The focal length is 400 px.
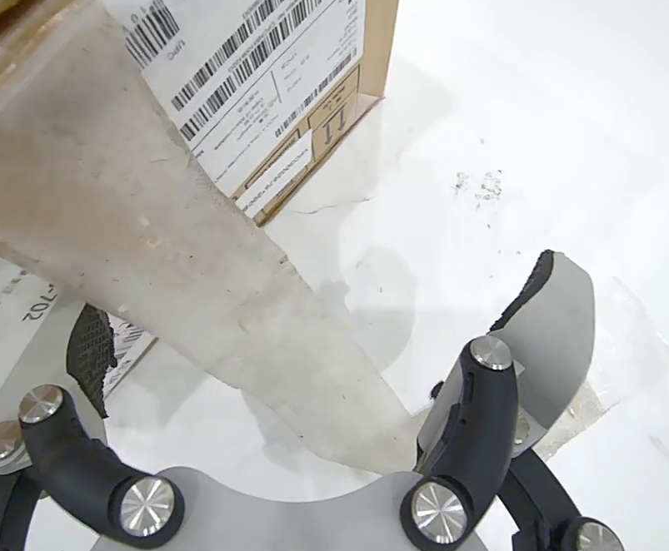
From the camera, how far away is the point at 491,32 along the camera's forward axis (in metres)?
0.220

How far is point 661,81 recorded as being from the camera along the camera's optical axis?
0.212 metres

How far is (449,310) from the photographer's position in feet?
0.669

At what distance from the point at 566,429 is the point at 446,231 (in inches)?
4.26

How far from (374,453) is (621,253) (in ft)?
0.516

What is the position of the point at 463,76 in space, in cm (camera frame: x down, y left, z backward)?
(-11.2, -7.1, -21.8)

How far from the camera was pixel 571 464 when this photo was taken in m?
0.194

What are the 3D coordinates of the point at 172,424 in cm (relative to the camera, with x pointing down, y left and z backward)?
(7.5, 8.3, -20.3)

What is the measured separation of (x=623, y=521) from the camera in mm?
190

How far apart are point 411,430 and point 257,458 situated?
0.248 feet

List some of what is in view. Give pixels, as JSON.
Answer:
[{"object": "barcode label", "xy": [284, 36]}]

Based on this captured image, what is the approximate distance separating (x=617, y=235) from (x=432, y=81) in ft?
0.415

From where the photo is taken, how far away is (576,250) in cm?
20.5

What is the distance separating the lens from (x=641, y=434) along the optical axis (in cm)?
19.3

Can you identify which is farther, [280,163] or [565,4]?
[565,4]

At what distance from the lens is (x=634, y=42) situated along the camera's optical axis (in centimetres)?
21.5
